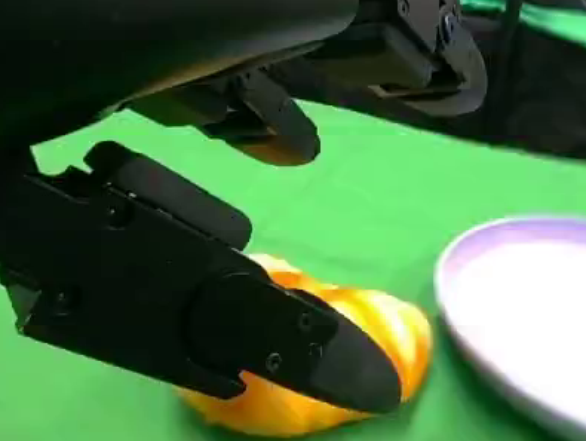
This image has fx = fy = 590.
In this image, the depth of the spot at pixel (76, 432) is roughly 22.0 centimetres.
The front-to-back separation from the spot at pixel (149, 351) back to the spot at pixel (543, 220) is 24.3 centimetres.
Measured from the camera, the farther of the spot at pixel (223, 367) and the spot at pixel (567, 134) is the spot at pixel (567, 134).
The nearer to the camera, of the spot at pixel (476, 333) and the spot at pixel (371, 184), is the spot at pixel (476, 333).
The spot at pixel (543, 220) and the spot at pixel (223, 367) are 28.4 centimetres apart.
